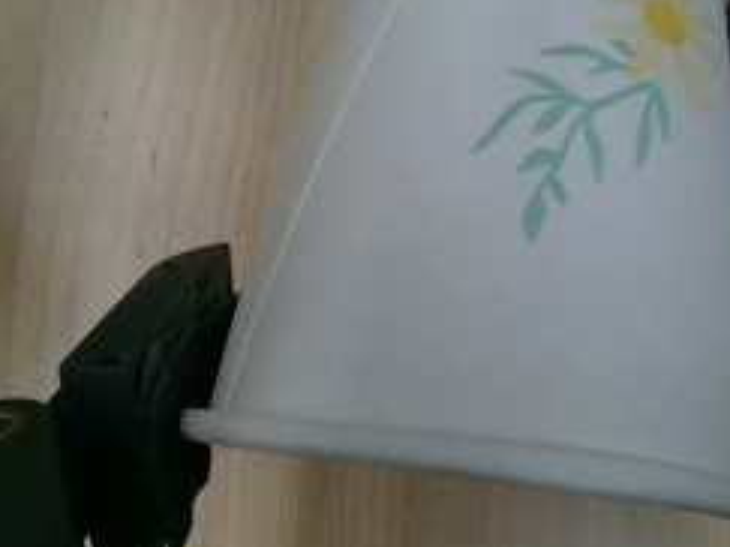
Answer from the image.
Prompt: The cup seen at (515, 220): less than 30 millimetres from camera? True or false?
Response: False

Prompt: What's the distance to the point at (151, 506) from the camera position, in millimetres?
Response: 67 millimetres

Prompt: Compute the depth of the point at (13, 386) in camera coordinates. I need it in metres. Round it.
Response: 0.16 metres

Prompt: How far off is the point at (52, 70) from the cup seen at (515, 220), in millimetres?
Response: 159 millimetres

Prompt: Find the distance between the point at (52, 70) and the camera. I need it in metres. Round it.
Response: 0.17 metres

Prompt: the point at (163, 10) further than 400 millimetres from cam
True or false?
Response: False

